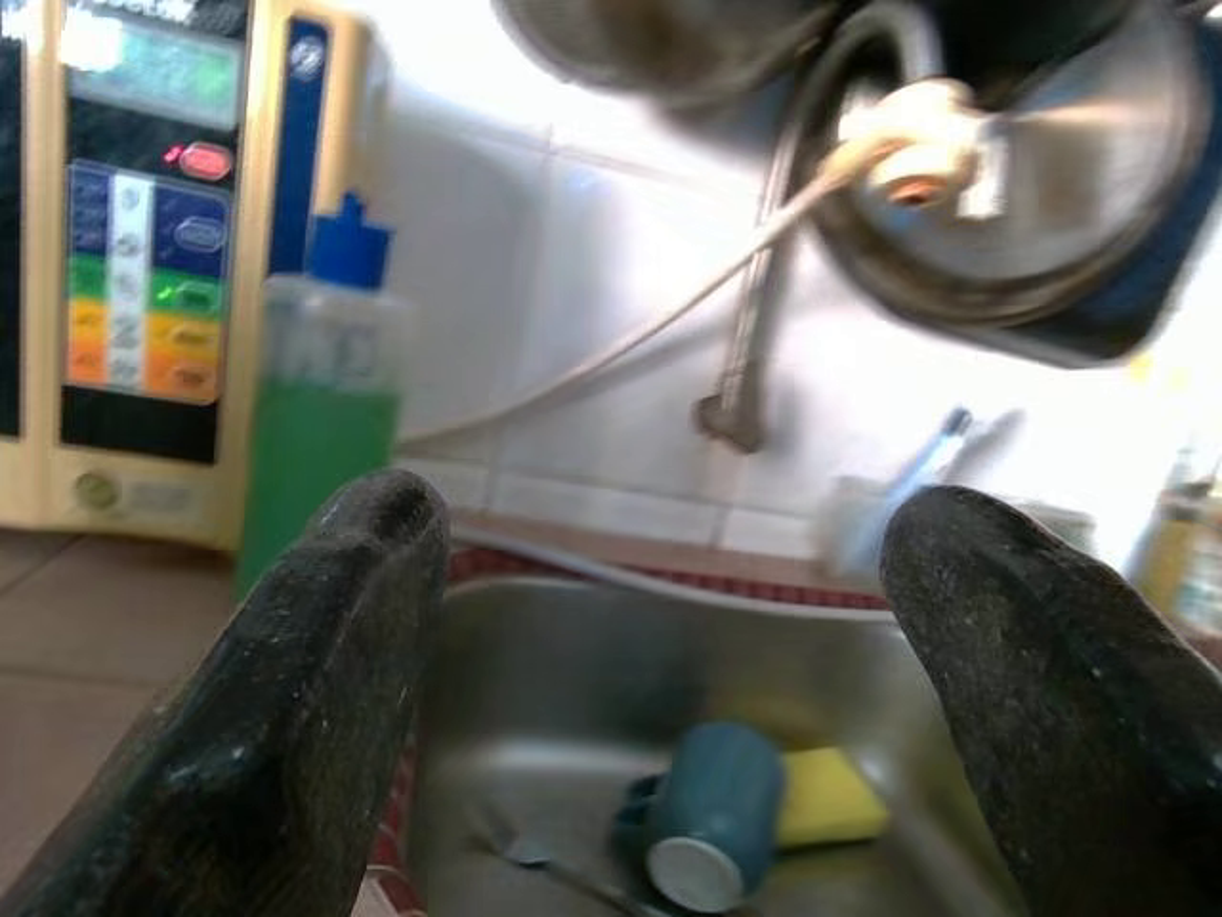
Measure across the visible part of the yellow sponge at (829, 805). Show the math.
Physical size ≈ 6.7 cm
Edge pixels: (822, 750), (834, 841)
Size in pixels = sqrt((834 - 822)^2 + (841 - 750)^2) = 92 px
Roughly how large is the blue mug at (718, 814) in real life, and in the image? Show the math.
Physical size ≈ 11.3 cm
Edge pixels: (650, 878), (780, 757)
Size in pixels = sqrt((780 - 650)^2 + (878 - 757)^2) = 178 px
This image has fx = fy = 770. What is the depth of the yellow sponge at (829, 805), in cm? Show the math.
Depth = focal length * physical size / size in pixels = 770 * 6.7 / 92 = 56.1 cm
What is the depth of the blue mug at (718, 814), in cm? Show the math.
Depth = focal length * physical size / size in pixels = 770 * 11.3 / 178 = 48.9 cm
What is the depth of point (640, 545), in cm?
59.5
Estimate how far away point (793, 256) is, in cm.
57.7
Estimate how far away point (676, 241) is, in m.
0.560
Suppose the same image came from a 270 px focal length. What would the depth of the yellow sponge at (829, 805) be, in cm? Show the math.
Depth = focal length * physical size / size in pixels = 270 * 6.7 / 92 = 19.7 cm
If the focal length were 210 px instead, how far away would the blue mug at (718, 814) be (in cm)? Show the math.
Depth = focal length * physical size / size in pixels = 210 * 11.3 / 178 = 13.3 cm
